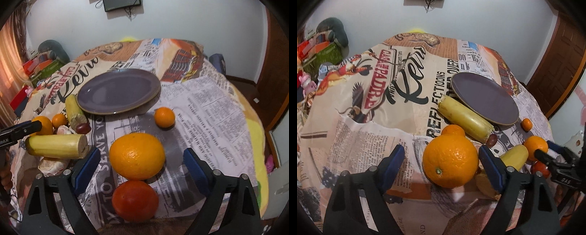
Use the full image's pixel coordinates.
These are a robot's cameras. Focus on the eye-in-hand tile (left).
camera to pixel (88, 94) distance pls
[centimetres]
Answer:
Maybe 24.4 cm.
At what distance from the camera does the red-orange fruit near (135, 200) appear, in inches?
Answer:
About 3.3 in from the camera.
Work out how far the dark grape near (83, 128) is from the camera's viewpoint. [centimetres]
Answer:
It's roughly 18.1 cm from the lens.
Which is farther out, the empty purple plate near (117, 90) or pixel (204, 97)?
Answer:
The empty purple plate near (117, 90) is the more distant one.
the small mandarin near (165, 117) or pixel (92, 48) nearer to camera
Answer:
Should be the small mandarin near (165, 117).
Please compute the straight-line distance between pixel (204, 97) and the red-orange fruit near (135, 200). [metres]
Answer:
Estimated: 0.225 m.
